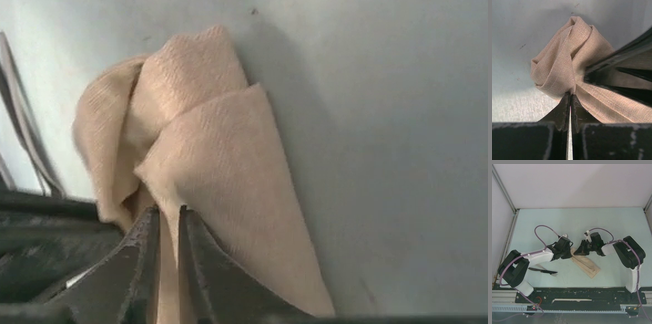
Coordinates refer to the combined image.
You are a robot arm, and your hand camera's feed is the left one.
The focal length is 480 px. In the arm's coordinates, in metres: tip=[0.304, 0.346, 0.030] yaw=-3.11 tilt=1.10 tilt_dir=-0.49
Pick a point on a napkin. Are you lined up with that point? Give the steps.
Napkin: pixel (203, 133)
Spot straight below the gripper: (222, 199)
Error right in the picture ≈ 0.014 m, ignoring height (the point only appears left of the landing spot because of the viewpoint)
Error up in the picture ≈ 0.033 m
Picture right, in the arm's axes = (cos(yaw), sin(yaw)) = (cos(-3.11), sin(-3.11)) = (-1.000, -0.032)
Picture up, in the arm's axes = (-sin(yaw), cos(yaw)) = (0.032, -1.000)
Move = error right × picture right + error up × picture up = 0.014 × (-1.000, -0.032) + 0.033 × (0.032, -1.000) = (-0.013, -0.033) m
New position = tip + move = (0.304, 0.346) + (-0.013, -0.033) = (0.291, 0.313) m
Distance to move = √((-0.013)² + (-0.033)²) = 0.035 m
Lined up (within 0.02 m)? 0.035 ≥ 0.02, so no
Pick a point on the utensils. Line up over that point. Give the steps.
Utensils: pixel (10, 112)
Spot straight below the gripper: (222, 199)
Error right in the picture ≈ -0.274 m
Error up in the picture ≈ -0.049 m, ignoring height (the point only appears above the landing spot because of the viewpoint)
Picture right, in the arm's axes = (cos(yaw), sin(yaw)) = (cos(-3.11), sin(-3.11)) = (-1.000, -0.032)
Picture up, in the arm's axes = (-sin(yaw), cos(yaw)) = (0.032, -1.000)
Move = error right × picture right + error up × picture up = -0.274 × (-1.000, -0.032) + (-0.049) × (0.032, -1.000) = (0.272, 0.058) m
New position = tip + move = (0.304, 0.346) + (0.272, 0.058) = (0.576, 0.404) m
Distance to move = √(0.272² + 0.058²) = 0.278 m
Lined up before moving (within 0.02 m)? 0.278 ≥ 0.02, so no
